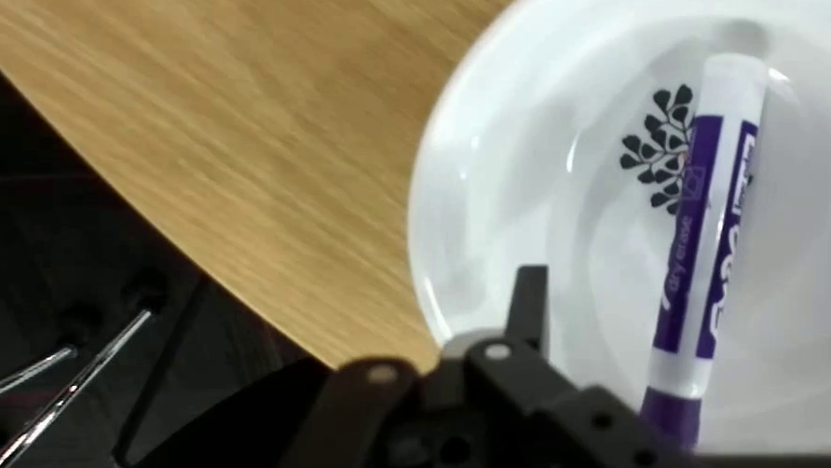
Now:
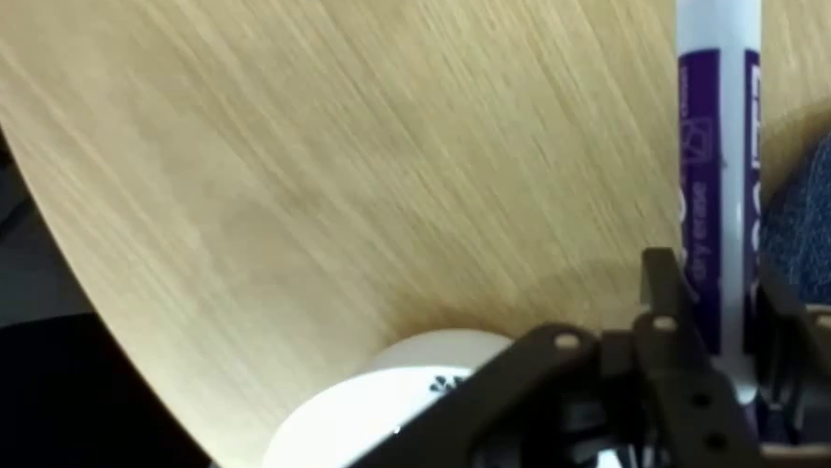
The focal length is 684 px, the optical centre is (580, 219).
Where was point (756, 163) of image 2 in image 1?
moved
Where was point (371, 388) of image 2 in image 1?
[537, 31]
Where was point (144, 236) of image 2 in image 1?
[166, 58]
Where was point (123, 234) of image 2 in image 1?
[140, 68]
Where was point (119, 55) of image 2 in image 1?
out of view
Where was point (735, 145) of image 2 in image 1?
moved
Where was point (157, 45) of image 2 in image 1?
out of view
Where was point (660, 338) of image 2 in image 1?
on the gripper
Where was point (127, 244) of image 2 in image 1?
[151, 83]
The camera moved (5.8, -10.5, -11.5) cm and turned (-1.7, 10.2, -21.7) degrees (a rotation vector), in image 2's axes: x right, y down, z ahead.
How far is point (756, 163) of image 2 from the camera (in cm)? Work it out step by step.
Match in image 1: it moved, so can't triangulate
Estimated depth ≈ 14.4 cm
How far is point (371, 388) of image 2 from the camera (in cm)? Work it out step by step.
Match in image 1: (537, 31)
Lens distortion: small
Without the rotation = (537, 31) rotated by (1.7, -10.2, 21.7) degrees = (494, -20)
Parallax in y = -20 − 388 = -408 px
Pixels from centre = -20 − 219 = -239 px
Depth = (focal length × move down − pixels from centre × move ahead) / parallax = (684 × (-10.5) − (-239) × (-11.5)) / (-408) = (-7182 − 2748.5) / (-408) = -9930.5 / (-408) = 24.3 cm
